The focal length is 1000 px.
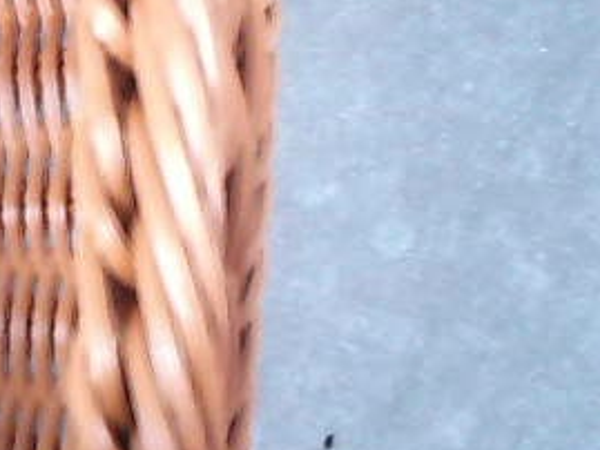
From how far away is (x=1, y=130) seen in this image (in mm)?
213

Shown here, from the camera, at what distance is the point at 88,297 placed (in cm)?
9.9

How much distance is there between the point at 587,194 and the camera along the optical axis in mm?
285

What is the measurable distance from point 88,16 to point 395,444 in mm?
193

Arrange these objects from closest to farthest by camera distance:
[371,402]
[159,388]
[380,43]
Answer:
[159,388]
[371,402]
[380,43]

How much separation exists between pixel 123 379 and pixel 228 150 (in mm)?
26

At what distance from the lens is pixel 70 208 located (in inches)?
7.87

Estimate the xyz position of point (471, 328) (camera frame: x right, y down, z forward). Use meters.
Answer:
(0.046, 0.028, 0.278)

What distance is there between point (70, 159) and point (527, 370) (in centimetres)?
13.9

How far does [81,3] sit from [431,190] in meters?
0.192

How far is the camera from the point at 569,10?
0.297m

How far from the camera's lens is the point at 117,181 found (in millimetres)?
100

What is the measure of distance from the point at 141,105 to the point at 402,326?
0.614ft

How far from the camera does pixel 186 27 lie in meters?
0.101

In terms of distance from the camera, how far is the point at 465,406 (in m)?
0.273

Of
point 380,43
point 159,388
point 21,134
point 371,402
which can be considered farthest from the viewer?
point 380,43

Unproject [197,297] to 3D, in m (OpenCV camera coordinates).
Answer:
(-0.010, 0.007, 0.097)

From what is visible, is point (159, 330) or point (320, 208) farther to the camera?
point (320, 208)

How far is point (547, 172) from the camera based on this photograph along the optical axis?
0.941 ft

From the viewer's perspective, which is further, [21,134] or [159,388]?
[21,134]

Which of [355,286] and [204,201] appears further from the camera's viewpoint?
[355,286]

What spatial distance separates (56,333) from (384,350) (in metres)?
0.110

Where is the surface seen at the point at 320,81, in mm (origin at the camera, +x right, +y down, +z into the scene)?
(5, -41, 296)
